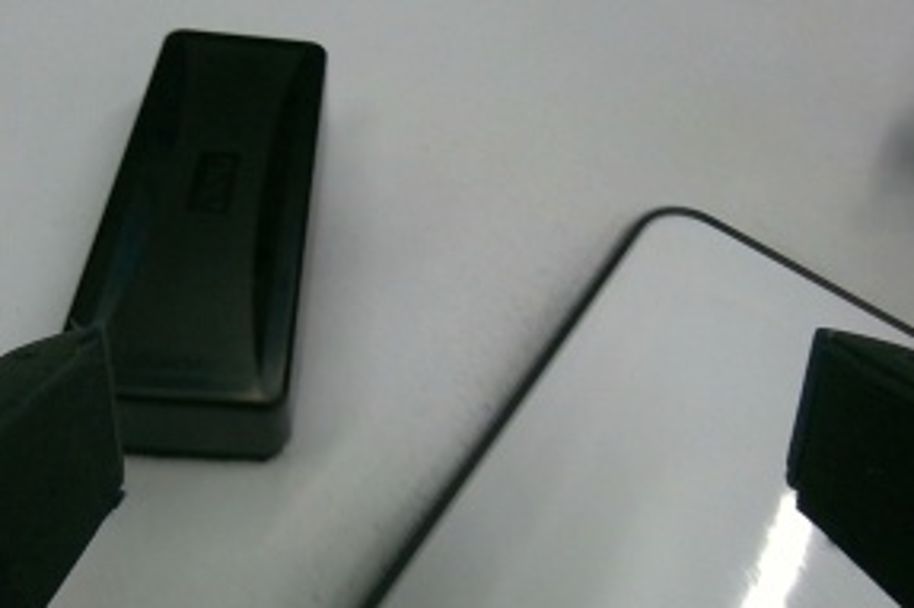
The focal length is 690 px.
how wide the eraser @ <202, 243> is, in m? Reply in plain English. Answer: From the image, the width of the eraser @ <202, 243> is estimated at 0.048 metres.
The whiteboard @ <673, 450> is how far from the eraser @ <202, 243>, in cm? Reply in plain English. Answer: The direct distance between the eraser @ <202, 243> and the whiteboard @ <673, 450> works out to 12.7 centimetres.
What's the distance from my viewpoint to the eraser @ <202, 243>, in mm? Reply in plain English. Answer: The range from the camera to the eraser @ <202, 243> is 162 millimetres.
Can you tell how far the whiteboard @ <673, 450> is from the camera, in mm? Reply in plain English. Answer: In camera coordinates, the whiteboard @ <673, 450> has a depth of 173 millimetres.
